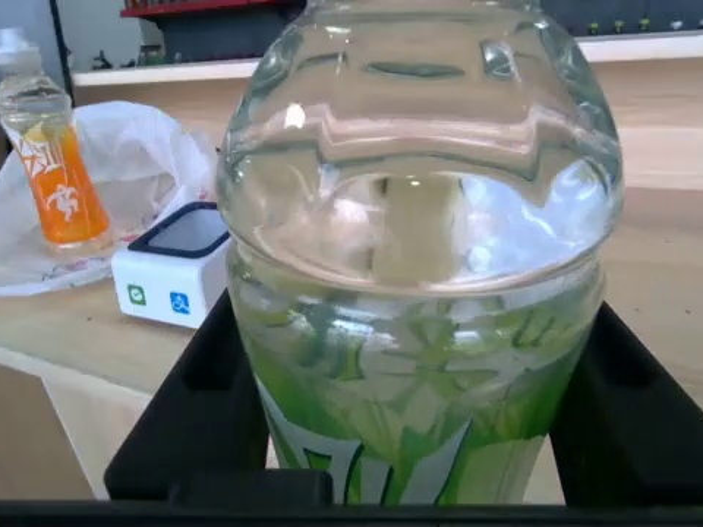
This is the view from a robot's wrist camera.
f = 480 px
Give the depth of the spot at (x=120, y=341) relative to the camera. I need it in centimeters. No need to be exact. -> Around 39 centimeters.
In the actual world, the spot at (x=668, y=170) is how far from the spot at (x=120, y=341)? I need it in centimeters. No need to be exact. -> That's roughly 61 centimeters.
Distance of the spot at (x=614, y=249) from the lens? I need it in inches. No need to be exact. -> Depth: 19 inches.
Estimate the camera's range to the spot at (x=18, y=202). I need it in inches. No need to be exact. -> Somewhere near 24 inches.
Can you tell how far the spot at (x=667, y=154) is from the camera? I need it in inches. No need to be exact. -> Maybe 22 inches.
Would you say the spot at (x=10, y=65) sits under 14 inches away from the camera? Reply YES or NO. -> NO.
